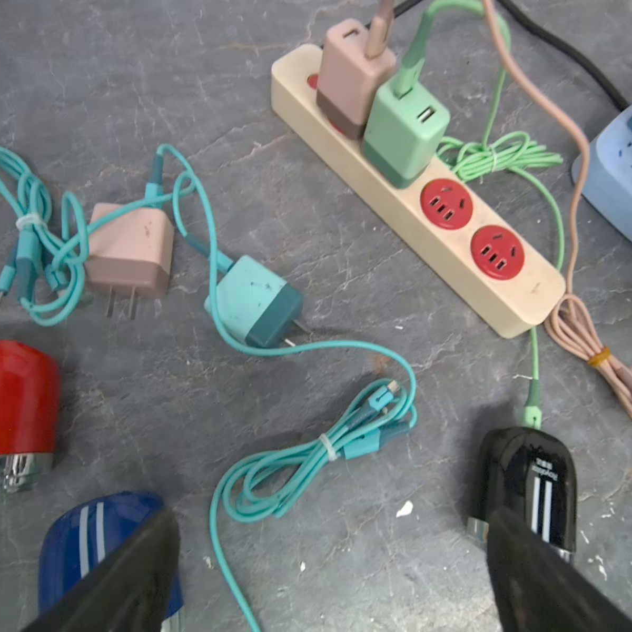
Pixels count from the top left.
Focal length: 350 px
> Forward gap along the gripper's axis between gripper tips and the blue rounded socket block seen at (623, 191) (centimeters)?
approximately 22.1 cm
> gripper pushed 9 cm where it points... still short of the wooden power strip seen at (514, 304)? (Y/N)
Y
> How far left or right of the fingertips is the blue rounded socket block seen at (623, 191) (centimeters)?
right by 22.3 cm
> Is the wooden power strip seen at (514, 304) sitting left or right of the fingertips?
right
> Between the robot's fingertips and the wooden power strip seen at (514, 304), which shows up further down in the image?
the robot's fingertips
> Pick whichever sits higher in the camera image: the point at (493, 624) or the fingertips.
the fingertips
